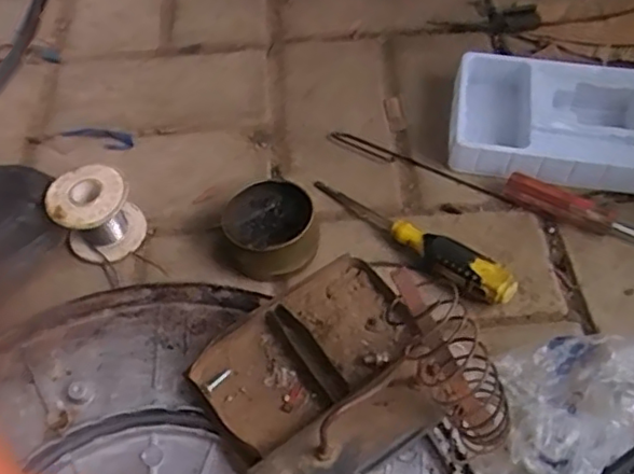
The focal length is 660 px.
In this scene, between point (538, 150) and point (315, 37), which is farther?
point (315, 37)

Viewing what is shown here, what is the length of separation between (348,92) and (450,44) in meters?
0.109

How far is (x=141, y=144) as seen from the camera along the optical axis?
1.748 ft

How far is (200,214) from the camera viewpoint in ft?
1.609

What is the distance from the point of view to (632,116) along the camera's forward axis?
20.11 inches

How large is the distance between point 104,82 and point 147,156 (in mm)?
102

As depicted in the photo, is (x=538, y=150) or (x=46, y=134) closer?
(x=538, y=150)

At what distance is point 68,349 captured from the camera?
0.359 meters

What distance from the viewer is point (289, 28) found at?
2.016 feet

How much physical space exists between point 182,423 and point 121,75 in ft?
1.171

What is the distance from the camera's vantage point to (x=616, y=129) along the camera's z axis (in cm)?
49.9

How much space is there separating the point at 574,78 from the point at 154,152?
1.129 feet

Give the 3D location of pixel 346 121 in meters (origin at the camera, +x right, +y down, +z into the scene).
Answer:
(0.024, -0.095, 0.539)

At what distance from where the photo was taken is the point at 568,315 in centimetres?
43.9

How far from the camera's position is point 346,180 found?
50.6cm

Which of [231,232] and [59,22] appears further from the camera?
[59,22]

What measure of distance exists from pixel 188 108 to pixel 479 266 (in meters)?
0.283

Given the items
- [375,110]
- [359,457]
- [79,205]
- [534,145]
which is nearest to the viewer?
[359,457]

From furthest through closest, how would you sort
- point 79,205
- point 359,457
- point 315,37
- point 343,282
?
point 315,37 → point 79,205 → point 343,282 → point 359,457

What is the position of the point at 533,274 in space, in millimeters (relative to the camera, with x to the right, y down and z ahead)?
(150, 26, 456)

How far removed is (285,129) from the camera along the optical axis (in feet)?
1.758

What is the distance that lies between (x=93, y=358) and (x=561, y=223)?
0.334 m

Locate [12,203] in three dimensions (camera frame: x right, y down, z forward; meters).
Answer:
(-0.207, -0.023, 0.446)
